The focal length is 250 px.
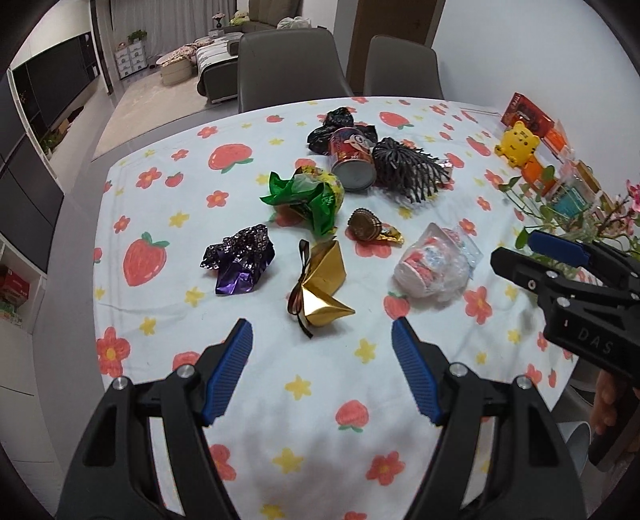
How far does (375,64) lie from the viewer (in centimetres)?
78.5

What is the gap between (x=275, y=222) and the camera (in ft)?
1.027

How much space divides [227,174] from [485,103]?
1.132 m

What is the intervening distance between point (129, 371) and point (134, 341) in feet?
0.129

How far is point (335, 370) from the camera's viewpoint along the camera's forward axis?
9.18 inches

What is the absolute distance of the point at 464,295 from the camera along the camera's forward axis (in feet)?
0.939

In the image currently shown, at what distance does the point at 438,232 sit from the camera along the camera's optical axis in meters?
0.261

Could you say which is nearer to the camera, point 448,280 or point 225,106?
point 448,280

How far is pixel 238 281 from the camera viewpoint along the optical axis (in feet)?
0.861

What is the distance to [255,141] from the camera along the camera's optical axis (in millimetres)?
396

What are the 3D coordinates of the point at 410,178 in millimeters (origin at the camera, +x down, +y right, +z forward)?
(-112, 123, 310)

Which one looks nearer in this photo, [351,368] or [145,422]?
[145,422]

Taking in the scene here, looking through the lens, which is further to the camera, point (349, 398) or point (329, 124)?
point (329, 124)

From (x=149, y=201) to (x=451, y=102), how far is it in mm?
914

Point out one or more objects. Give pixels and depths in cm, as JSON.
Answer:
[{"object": "strawberry cloth", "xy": [168, 192], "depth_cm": 32.6}]

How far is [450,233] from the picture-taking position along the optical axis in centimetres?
33.4

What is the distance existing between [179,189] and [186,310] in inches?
7.91

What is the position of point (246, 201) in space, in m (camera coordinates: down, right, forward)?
(-0.082, -0.105, 0.326)
